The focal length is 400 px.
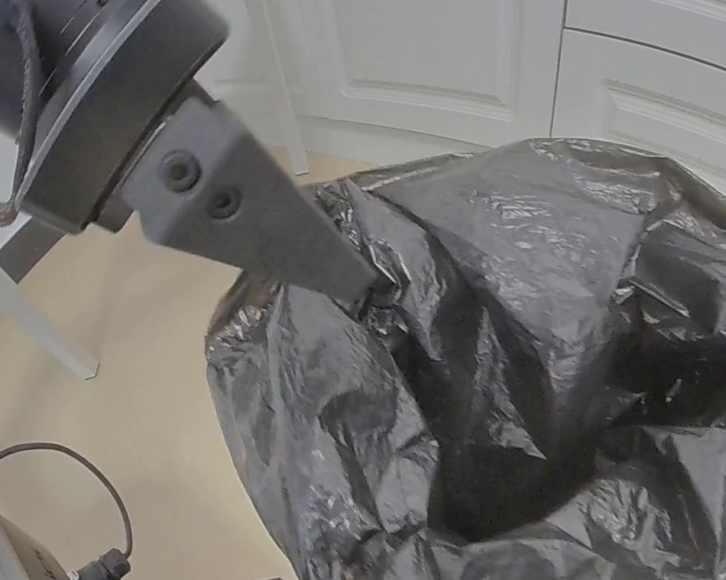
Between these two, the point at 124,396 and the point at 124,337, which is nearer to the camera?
the point at 124,396

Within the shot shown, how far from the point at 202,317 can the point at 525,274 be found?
1.677ft

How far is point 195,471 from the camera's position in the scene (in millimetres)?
399

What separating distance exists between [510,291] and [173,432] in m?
0.441

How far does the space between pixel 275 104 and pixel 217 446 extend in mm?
550

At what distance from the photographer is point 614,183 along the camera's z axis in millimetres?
147

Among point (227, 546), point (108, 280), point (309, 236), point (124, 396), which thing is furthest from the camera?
point (108, 280)

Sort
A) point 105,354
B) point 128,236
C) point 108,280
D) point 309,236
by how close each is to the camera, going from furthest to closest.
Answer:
point 128,236, point 108,280, point 105,354, point 309,236

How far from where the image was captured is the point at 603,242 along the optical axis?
0.136m

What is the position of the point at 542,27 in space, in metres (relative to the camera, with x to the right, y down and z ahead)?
(0.179, -0.309, 0.393)

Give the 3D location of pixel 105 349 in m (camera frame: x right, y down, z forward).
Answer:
(-0.398, 0.071, 0.576)

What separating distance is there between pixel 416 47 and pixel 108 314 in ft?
2.001

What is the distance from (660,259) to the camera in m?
0.132

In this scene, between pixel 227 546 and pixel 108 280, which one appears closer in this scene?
pixel 227 546

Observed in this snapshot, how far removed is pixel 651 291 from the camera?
13.5 cm

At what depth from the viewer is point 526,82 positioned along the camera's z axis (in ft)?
1.479

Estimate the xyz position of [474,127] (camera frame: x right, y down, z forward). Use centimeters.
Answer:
(14.6, -23.6, 54.6)

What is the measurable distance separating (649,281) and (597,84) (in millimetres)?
376

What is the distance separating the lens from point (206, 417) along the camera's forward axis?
44.4 centimetres

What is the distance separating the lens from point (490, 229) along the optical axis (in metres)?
0.151

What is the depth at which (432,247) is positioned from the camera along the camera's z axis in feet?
0.513

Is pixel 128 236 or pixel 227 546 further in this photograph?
pixel 128 236

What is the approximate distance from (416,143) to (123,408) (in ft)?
1.871
